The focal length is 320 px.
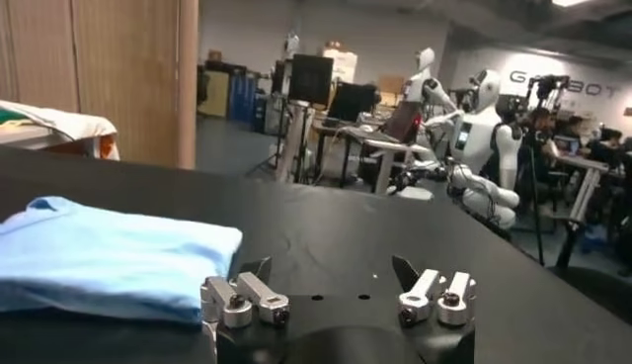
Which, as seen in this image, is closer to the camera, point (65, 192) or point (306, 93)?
point (65, 192)

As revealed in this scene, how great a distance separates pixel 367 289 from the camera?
40.0 centimetres

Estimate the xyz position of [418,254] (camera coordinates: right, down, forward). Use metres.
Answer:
(0.159, 0.115, 0.520)

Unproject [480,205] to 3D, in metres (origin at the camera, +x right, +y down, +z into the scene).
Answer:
(0.946, 0.129, 1.894)

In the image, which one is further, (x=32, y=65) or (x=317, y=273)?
(x=32, y=65)

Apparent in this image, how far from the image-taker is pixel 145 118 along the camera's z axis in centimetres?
194.6

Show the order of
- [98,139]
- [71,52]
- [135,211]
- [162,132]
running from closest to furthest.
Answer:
[135,211]
[98,139]
[71,52]
[162,132]

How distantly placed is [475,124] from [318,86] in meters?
1.101

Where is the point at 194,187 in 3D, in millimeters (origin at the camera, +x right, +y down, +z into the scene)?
(-260, 9, 670)

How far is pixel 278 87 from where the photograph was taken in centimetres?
335.7

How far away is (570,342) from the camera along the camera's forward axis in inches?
14.04

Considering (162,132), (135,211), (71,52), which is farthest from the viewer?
(162,132)

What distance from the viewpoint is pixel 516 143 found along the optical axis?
172.5 centimetres

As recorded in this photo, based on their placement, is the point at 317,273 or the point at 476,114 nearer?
the point at 317,273

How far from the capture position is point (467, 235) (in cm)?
64.1

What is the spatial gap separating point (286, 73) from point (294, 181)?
126.7 centimetres

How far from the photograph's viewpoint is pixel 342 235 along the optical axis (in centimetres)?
54.9

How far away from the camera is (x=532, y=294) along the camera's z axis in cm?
44.8

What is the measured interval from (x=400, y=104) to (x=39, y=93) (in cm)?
215.8

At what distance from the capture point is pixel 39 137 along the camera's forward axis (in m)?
0.968

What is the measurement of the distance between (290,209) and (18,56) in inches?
84.63

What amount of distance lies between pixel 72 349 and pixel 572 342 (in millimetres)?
491

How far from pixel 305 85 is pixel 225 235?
214.0cm
